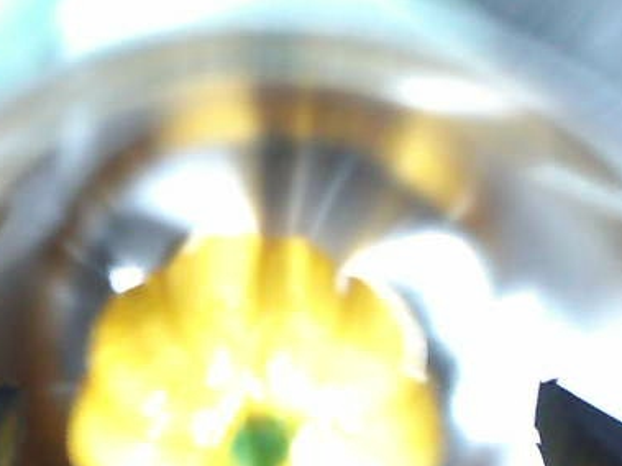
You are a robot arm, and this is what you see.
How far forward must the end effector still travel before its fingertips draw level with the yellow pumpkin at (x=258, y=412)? roughly 2.2 centimetres
